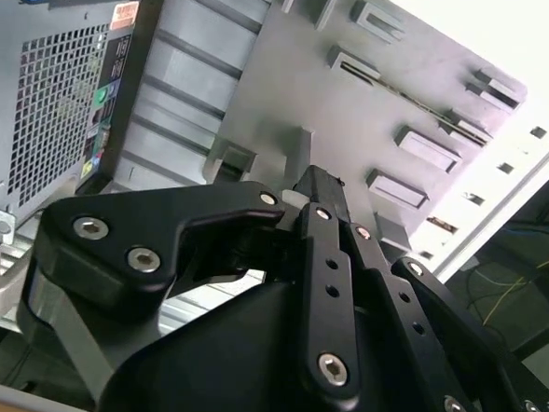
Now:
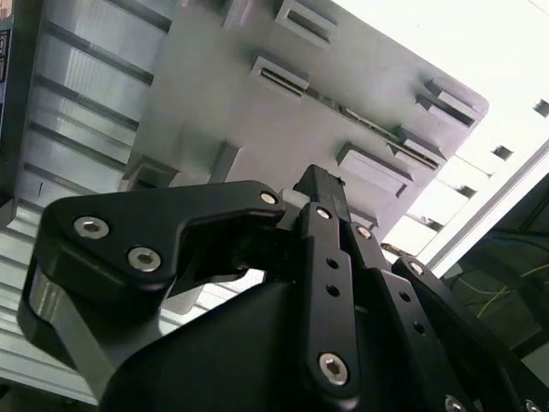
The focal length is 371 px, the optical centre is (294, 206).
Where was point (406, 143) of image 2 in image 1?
[460, 123]
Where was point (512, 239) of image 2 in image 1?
[529, 229]
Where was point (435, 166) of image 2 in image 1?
[484, 143]
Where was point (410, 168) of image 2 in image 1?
[460, 146]
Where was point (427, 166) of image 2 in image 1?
[476, 143]
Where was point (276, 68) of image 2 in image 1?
[353, 61]
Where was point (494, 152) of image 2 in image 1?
[531, 132]
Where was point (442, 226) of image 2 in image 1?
[483, 201]
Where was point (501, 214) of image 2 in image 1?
[537, 188]
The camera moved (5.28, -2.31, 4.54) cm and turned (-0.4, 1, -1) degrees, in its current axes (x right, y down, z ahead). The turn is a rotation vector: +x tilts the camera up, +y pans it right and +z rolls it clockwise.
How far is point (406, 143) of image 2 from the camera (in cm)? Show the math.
Same point in image 1: (460, 123)
Lens distortion: small
Without the rotation = (460, 123) rotated by (0.4, -1, 1) degrees = (454, 124)
Parallax in x = 454 - 406 = 48 px
Pixels from centre = 454 - 294 = 160 px
Depth = (focal length × move right - pixels from centre × move ahead) / parallax = (371 × 5.28 - 160 × 4.54) / 48 = (1958.88 - 726.4) / 48 = 1232.48 / 48 = 25.7 cm
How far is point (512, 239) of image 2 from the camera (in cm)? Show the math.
Same point in image 1: (529, 229)
Lens distortion: small
Without the rotation = (529, 229) rotated by (0.4, -1, 1) degrees = (520, 230)
Parallax in y = 230 - 239 = -9 px, too small to triangulate
Depth ≈ 123.7 cm
